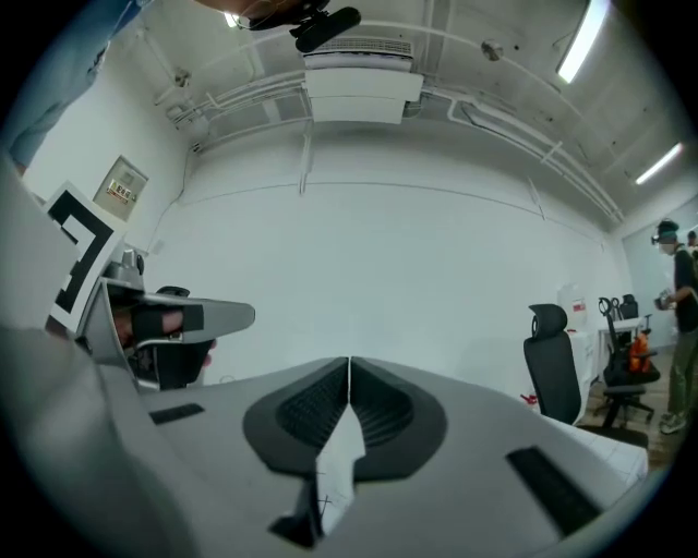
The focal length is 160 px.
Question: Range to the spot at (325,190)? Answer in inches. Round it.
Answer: 49 inches

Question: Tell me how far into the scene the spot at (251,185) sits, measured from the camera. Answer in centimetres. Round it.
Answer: 131 centimetres

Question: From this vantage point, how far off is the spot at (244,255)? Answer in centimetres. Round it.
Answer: 114 centimetres

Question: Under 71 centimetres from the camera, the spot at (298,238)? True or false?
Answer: false

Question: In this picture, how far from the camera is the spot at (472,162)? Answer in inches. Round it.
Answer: 49 inches

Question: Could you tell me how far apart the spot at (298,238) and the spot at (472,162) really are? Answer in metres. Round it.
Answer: 1.87 metres

